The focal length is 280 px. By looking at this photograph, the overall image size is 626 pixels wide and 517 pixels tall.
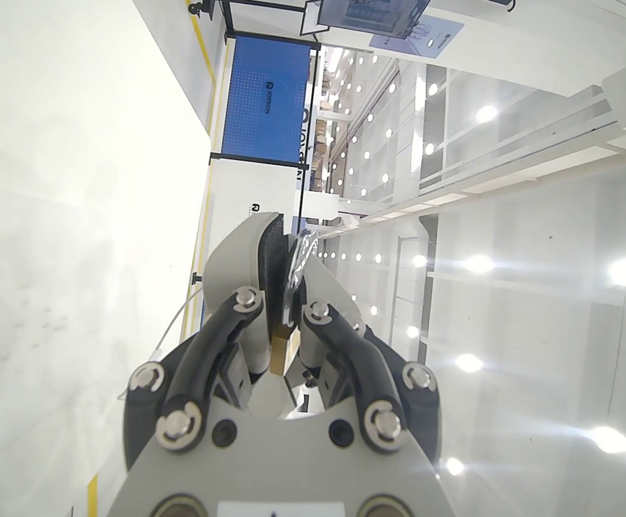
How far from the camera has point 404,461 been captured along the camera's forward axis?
0.058m

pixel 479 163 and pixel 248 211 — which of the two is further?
pixel 479 163

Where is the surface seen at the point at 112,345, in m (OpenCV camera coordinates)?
(-0.269, 0.117, 0.347)

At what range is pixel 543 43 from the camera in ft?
9.099

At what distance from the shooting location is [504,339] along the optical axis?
13.446 ft

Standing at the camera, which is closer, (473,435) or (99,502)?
(99,502)

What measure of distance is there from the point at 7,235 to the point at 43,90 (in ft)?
0.371

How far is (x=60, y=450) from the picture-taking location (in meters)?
0.265

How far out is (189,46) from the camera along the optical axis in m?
1.974

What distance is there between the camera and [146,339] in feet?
1.530

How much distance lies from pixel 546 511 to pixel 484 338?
2475 millimetres

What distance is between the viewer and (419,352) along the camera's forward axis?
5.376 m

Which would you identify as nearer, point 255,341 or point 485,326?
point 255,341

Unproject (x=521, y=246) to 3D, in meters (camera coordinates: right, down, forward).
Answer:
(2.998, -0.173, 4.104)

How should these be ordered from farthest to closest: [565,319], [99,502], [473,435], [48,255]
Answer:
[473,435], [565,319], [99,502], [48,255]

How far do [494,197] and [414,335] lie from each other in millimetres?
2795

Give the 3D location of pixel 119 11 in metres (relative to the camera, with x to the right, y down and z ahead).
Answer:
(-0.196, -0.251, 0.234)

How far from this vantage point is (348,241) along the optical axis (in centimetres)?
738.3

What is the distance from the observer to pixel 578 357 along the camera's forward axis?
140.26 inches

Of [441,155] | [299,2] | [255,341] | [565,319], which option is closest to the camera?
[255,341]

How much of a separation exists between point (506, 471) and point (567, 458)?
809 mm

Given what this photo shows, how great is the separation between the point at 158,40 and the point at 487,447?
19.292 ft

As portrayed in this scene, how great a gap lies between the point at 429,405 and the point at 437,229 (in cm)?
579.0
